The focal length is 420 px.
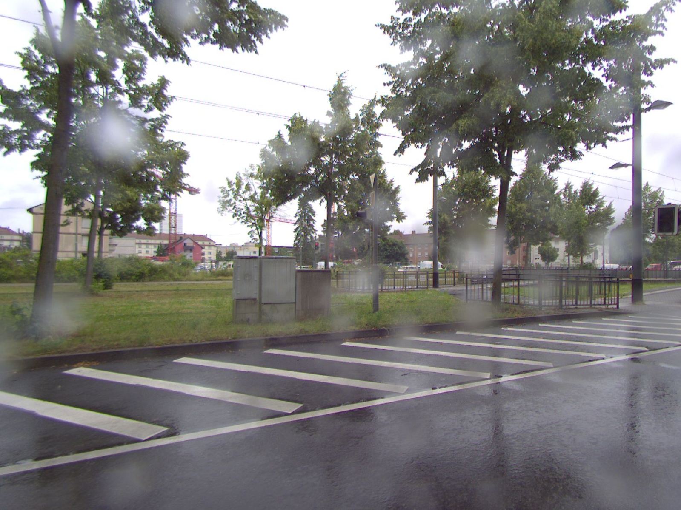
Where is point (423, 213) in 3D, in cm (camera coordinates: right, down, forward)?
(810, -383, 4049)

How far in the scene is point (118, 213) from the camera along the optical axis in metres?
28.6

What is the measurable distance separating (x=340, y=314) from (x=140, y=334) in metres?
4.19

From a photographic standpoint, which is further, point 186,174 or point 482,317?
point 186,174

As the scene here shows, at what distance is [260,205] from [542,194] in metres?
30.0

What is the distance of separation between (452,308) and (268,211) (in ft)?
78.6

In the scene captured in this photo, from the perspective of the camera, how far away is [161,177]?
711 inches

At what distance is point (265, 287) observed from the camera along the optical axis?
29.7 feet

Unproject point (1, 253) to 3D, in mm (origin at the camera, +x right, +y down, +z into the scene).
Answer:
(-26543, -64, 34537)

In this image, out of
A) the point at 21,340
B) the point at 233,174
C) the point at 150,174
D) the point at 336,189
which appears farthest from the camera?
the point at 233,174

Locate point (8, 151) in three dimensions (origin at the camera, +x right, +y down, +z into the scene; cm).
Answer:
(-1119, -335, 1488)

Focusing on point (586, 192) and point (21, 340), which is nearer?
point (21, 340)

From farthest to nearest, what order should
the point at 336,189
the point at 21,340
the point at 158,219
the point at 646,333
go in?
the point at 158,219, the point at 336,189, the point at 646,333, the point at 21,340

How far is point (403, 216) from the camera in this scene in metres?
35.5

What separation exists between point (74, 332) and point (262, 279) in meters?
3.40

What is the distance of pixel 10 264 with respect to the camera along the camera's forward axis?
3392 cm

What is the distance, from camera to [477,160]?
8.66 metres

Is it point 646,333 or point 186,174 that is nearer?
point 646,333

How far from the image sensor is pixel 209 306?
11730 millimetres

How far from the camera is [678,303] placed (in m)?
13.4

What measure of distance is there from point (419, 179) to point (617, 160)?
9.67m

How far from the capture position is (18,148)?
600 inches

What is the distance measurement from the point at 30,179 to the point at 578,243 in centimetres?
5127
